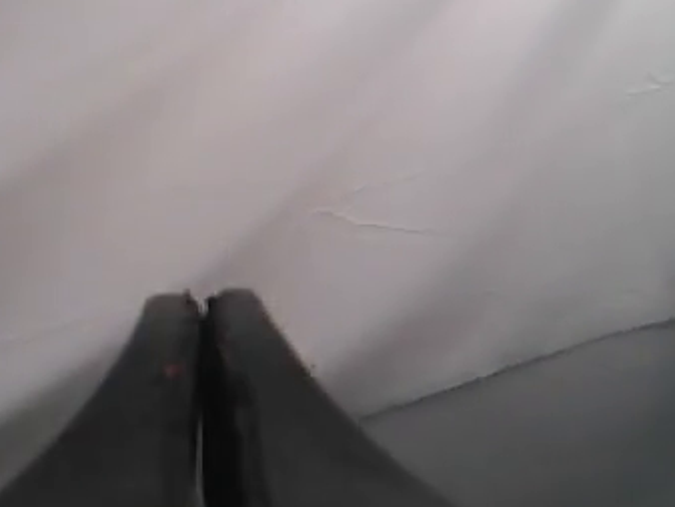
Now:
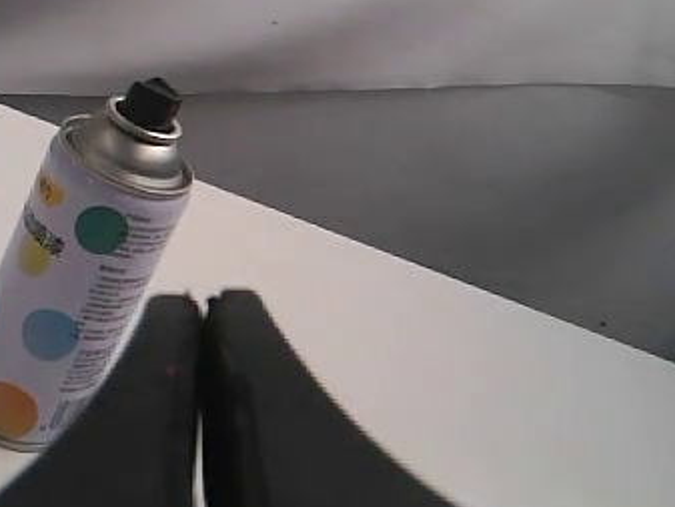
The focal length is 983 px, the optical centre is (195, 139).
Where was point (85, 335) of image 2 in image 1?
out of view
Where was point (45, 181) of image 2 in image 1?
out of view
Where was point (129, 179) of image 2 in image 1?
out of view
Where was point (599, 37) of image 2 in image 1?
[624, 285]
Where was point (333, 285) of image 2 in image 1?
out of view
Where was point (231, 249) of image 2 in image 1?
out of view
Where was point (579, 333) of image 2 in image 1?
out of view
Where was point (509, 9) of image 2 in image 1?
[528, 285]
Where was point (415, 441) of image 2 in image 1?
out of view
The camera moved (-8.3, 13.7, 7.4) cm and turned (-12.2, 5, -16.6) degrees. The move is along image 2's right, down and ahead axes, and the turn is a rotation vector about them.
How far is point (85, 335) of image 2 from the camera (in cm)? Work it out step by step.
In image 1: out of view, so can't triangulate
Depth by eye ≈ 39.1 cm
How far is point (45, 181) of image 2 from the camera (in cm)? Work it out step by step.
In image 1: out of view, so can't triangulate
Depth by eye ≈ 38.1 cm
